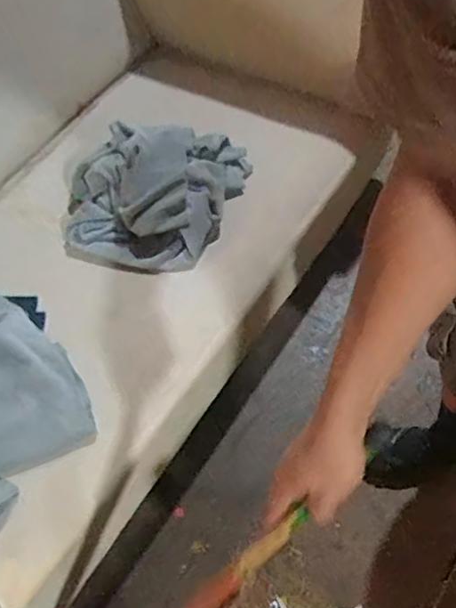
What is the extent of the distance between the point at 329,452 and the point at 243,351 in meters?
0.713

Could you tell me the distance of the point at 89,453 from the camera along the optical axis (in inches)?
37.31

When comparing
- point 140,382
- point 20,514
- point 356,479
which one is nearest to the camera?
point 356,479

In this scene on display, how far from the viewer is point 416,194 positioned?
16.21 inches

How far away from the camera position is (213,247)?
1.131 metres

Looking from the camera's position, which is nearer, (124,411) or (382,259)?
(382,259)

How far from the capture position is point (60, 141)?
135.7 cm

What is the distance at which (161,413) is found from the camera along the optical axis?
97.8 cm

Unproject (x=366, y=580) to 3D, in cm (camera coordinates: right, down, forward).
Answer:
(27.6, 55.0, 103.7)

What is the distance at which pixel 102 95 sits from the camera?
1.376 metres

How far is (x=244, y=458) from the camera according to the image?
3.791 ft

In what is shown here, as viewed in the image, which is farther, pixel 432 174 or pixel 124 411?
pixel 124 411

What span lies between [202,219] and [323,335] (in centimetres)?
40.9

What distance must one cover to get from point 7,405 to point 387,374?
724mm

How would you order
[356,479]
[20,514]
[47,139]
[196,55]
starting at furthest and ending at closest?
[196,55], [47,139], [20,514], [356,479]

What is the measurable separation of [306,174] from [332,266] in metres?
0.251

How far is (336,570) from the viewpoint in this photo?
1054mm

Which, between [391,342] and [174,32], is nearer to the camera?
[391,342]

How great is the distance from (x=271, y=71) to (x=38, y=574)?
1.321 meters

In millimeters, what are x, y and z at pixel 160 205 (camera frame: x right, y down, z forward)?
(-122, -179, 1104)

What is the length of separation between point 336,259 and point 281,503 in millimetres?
966

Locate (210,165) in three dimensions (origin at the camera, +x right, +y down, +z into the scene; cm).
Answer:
(-2.9, -27.3, 117.9)

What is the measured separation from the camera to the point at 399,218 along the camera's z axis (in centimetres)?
41.9
